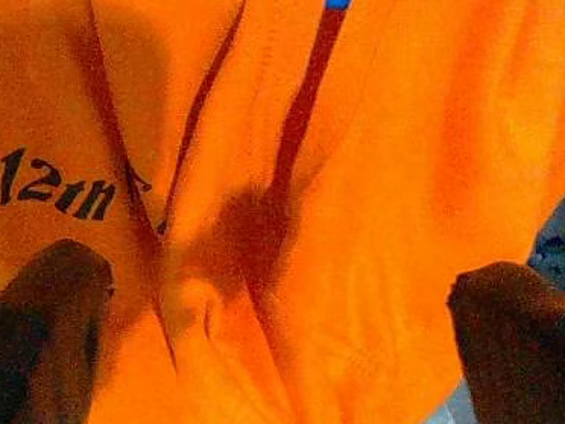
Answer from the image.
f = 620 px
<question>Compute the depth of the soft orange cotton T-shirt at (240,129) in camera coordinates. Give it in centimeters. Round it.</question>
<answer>14 cm</answer>
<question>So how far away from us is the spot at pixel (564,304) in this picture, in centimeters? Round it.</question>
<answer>8 cm</answer>
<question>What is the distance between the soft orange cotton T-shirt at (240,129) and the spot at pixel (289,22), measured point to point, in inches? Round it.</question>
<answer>1 in</answer>
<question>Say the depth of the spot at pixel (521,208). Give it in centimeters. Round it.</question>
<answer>18 cm</answer>
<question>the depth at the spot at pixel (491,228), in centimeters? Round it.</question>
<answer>18 cm</answer>
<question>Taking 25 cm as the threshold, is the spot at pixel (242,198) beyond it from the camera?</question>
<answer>no</answer>
